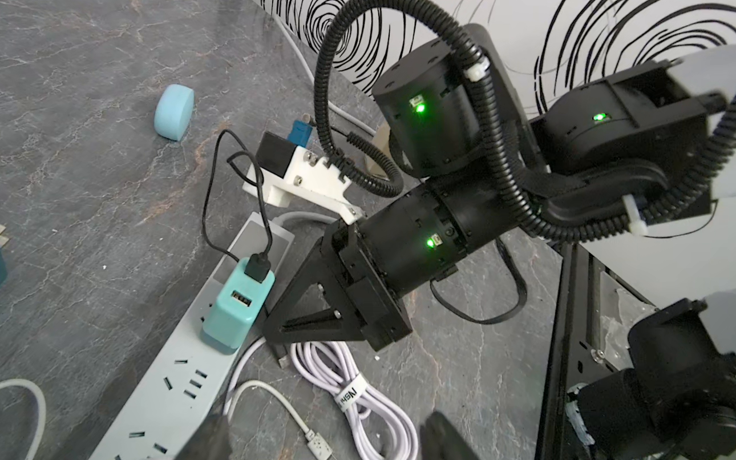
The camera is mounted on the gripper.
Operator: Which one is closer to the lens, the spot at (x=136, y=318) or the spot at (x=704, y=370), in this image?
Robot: The spot at (x=136, y=318).
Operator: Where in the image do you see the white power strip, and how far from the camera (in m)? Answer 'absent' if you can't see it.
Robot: (x=164, y=382), 0.22 m
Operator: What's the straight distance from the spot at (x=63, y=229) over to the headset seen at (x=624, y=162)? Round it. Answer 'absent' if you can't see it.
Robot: absent
